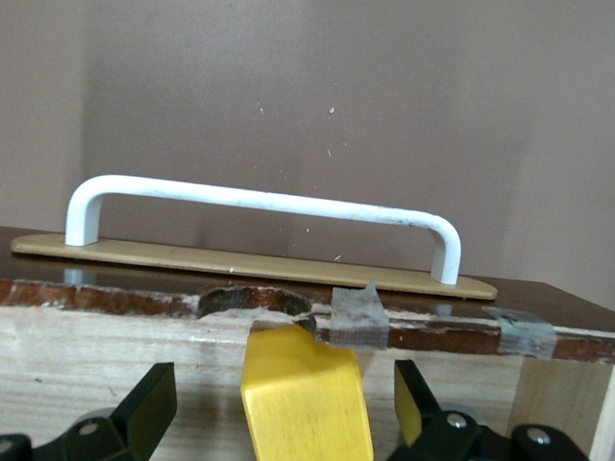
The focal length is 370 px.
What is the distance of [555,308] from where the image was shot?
159 mm

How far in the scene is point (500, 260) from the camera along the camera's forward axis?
32.5cm

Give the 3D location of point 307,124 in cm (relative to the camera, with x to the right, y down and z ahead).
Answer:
(-0.2, -8.3, 28.8)

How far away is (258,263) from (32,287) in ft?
0.255

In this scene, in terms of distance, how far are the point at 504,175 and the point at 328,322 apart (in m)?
0.252

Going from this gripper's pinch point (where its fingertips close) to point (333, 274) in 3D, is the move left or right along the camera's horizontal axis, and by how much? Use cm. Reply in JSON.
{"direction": "right", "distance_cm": 2.1}

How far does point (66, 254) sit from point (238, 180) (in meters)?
0.164

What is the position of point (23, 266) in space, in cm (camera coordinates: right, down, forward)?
(-10.0, 1.2, 12.9)

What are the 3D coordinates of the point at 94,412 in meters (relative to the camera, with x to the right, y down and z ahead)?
(-0.114, 0.095, 0.194)

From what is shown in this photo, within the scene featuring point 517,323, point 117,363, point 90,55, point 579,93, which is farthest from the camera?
point 579,93

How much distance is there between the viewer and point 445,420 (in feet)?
0.343

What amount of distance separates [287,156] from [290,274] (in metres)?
0.162

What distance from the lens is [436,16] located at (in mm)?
279

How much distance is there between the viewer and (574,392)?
0.572ft

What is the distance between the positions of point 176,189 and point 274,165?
5.94 inches

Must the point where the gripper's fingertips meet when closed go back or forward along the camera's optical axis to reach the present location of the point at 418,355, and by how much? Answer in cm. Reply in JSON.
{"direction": "forward", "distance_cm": 3.4}

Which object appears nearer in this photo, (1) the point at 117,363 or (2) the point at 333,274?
(2) the point at 333,274

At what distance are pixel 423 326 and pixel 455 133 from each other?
217 mm

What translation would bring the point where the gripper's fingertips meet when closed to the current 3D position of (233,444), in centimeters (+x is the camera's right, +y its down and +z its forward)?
(-3.1, 5.7, 3.9)

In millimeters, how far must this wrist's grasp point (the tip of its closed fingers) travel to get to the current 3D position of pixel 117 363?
93

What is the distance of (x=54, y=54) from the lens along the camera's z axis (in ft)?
0.868

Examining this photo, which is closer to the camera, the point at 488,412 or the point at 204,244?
the point at 488,412

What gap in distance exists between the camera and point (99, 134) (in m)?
0.279

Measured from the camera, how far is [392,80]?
28.6 centimetres

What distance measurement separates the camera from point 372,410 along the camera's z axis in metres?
0.204

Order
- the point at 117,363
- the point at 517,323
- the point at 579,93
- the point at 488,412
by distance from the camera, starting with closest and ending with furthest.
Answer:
the point at 517,323
the point at 117,363
the point at 488,412
the point at 579,93

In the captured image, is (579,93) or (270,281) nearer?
(270,281)
